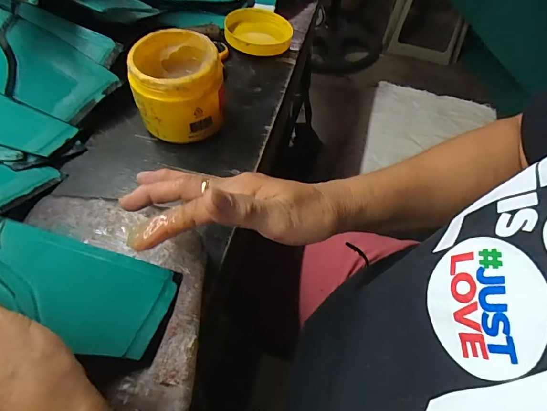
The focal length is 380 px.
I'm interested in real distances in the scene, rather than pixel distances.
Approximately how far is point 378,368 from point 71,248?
0.774ft

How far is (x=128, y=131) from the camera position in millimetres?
442

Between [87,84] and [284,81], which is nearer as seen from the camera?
[87,84]

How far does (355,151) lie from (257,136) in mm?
347

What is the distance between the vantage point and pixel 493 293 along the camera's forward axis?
0.193 m

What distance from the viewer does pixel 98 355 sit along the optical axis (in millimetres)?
257

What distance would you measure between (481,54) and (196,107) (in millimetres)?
1638

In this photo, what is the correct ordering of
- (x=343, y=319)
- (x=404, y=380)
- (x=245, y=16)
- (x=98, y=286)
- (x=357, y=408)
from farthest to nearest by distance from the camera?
(x=245, y=16), (x=343, y=319), (x=98, y=286), (x=357, y=408), (x=404, y=380)

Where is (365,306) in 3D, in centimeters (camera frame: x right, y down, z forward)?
(6.9, 7.6, 28.8)

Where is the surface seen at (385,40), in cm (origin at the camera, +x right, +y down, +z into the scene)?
(52.0, -76.3, 177.0)

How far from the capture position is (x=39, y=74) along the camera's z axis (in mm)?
418

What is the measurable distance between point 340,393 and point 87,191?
0.998 ft

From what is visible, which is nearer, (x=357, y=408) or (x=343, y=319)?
(x=357, y=408)

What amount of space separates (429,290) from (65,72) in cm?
42.5

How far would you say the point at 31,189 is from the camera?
1.233 ft

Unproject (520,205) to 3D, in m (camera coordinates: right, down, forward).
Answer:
(0.127, 0.000, 0.197)

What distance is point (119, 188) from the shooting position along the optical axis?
1.285 ft

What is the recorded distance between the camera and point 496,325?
0.188 meters

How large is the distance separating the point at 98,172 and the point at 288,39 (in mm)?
305

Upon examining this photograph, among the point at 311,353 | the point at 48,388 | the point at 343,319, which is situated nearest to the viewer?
the point at 48,388

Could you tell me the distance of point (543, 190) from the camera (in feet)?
0.621

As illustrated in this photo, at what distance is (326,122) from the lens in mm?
1613

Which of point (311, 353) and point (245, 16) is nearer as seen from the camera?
point (311, 353)
